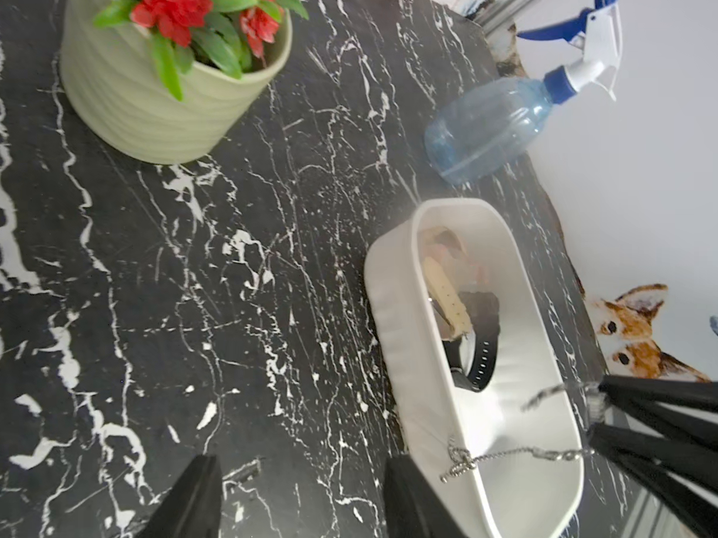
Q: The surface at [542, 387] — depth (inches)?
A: 15 inches.
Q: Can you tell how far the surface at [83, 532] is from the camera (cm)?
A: Maybe 16 centimeters.
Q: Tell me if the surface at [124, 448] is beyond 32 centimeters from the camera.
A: no
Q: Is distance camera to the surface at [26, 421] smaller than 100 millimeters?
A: no
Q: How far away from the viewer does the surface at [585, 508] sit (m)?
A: Its depth is about 0.49 meters.
